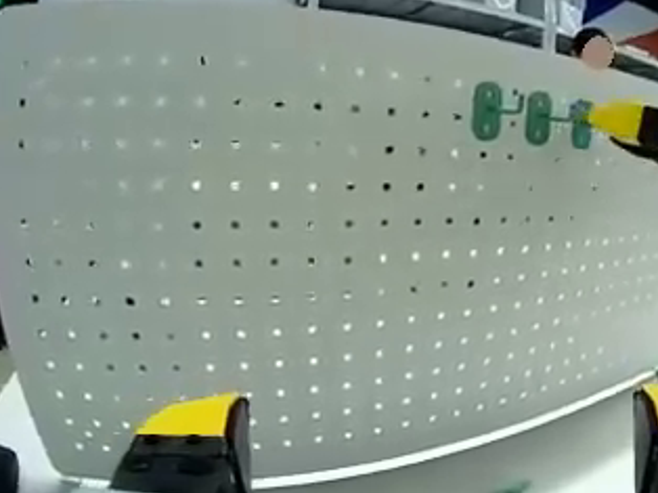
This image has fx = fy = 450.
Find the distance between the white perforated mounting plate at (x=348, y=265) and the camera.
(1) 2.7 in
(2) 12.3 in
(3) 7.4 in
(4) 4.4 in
(2)
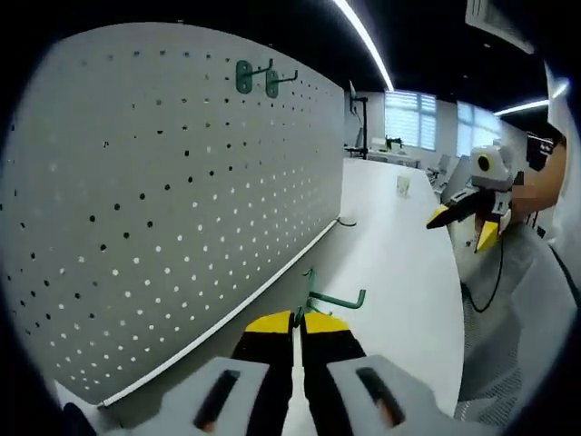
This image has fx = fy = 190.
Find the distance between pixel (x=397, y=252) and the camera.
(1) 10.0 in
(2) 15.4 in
(2)
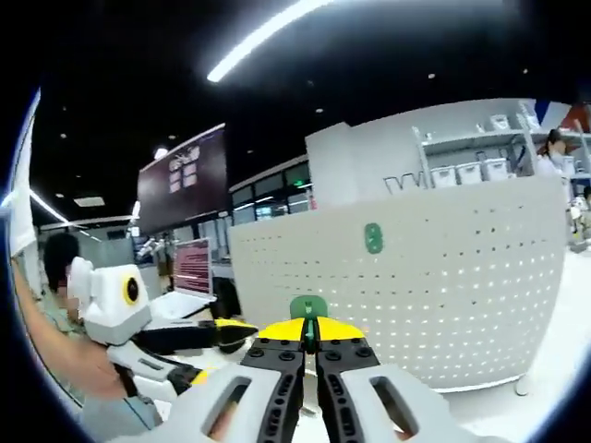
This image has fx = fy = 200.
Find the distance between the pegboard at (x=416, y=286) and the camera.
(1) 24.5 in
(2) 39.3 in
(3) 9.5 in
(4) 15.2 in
(3)
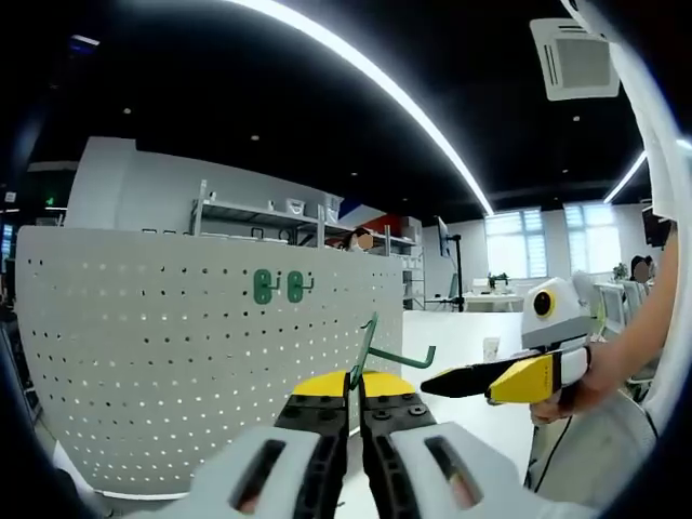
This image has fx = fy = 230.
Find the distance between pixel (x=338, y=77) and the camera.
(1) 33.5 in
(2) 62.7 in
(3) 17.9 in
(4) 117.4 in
(2)
